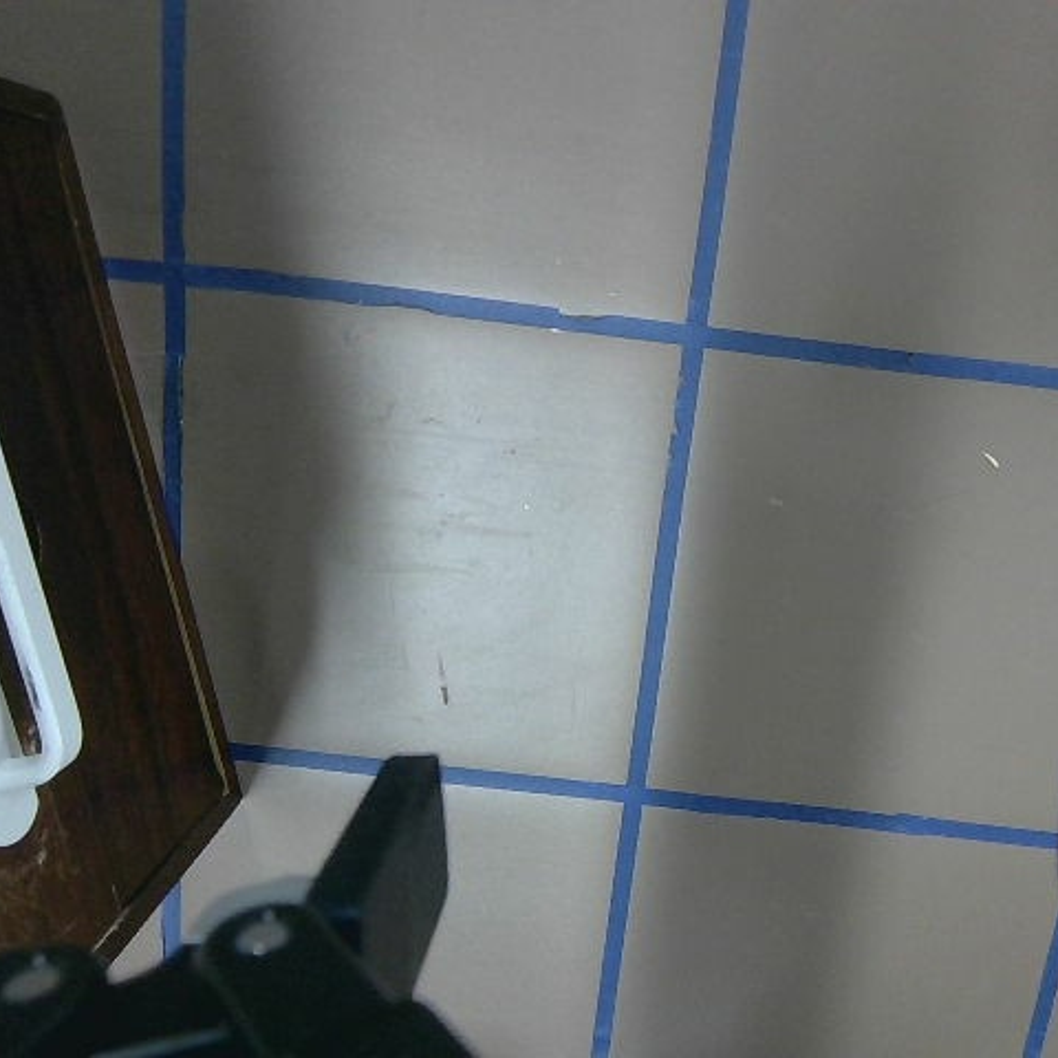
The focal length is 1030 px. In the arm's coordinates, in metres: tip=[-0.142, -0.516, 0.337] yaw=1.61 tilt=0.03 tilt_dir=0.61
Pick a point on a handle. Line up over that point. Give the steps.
Handle: at (1, 781)
Spot straight below the gripper: (705, 443)
Offset right in the image ≈ -0.239 m
Offset up in the image ≈ -0.082 m
Image right, in the arm's axes = (cos(yaw), sin(yaw)) = (cos(1.61), sin(1.61)) = (-0.039, 0.999)
Image up, in the arm's axes = (-sin(yaw), cos(yaw)) = (-0.999, -0.039)
Move = offset right × image right + offset up × image up = -0.239 × (-0.039, 0.999) + (-0.082) × (-0.999, -0.039) = (0.091, -0.236) m
Goal = tip + move = (-0.142, -0.516) + (0.091, -0.236) = (-0.051, -0.752) m
Distance to move = √(0.091² + (-0.236)²) = 0.253 m
Lined up before the move (within 0.02 m)? 0.253 ≥ 0.02, so no
